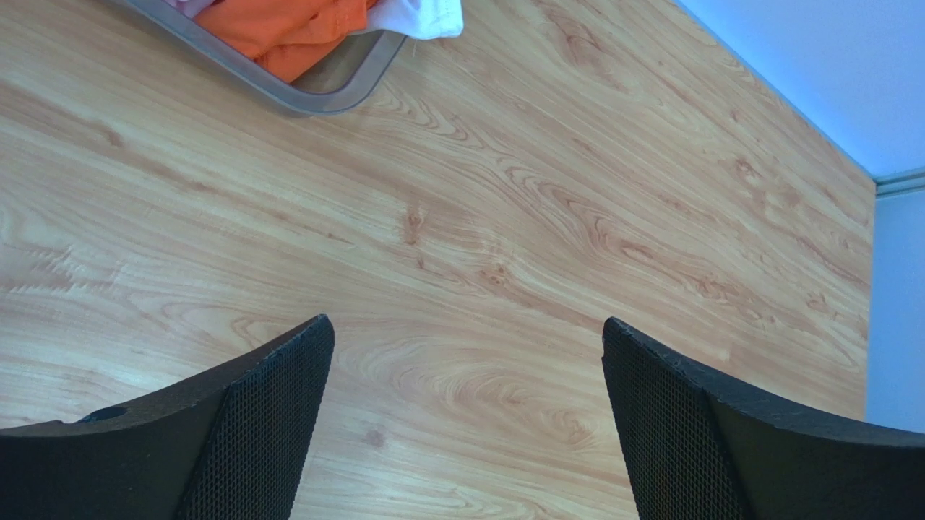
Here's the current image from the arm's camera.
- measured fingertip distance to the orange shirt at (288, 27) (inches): 10.2
